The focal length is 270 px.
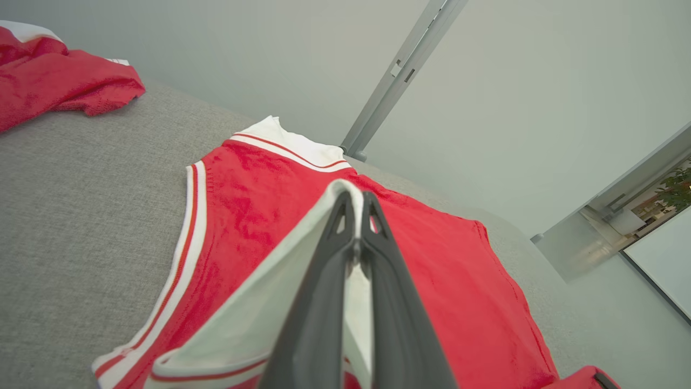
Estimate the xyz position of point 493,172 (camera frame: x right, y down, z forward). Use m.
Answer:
(0.506, -0.047, 0.888)

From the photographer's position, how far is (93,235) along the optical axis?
6.23 inches

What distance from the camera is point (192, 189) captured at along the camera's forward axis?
8.44 inches

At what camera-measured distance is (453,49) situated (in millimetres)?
621

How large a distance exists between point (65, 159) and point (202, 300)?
0.148m

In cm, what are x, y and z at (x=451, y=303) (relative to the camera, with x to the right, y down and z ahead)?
(11.5, 12.8, 28.1)

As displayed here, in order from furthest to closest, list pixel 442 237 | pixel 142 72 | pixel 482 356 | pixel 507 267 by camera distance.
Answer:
pixel 142 72, pixel 507 267, pixel 442 237, pixel 482 356

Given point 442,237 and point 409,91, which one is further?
point 409,91

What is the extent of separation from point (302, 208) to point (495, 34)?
0.648m

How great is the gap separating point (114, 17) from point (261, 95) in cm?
30.7

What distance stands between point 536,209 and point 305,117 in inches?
39.02

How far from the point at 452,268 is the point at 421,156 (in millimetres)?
532

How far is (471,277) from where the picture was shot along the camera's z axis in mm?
337

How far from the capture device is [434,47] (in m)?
0.612

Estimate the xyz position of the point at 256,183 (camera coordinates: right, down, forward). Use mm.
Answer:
(-87, -2, 260)

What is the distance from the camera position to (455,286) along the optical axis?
30.6 cm

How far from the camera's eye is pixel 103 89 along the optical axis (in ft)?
0.784

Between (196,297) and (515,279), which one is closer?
(196,297)

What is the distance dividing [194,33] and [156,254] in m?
0.533

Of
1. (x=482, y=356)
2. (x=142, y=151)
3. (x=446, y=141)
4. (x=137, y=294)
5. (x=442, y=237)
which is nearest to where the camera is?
(x=137, y=294)

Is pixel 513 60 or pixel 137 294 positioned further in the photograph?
pixel 513 60

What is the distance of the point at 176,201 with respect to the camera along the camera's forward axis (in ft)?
0.669

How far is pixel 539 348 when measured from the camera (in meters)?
0.308
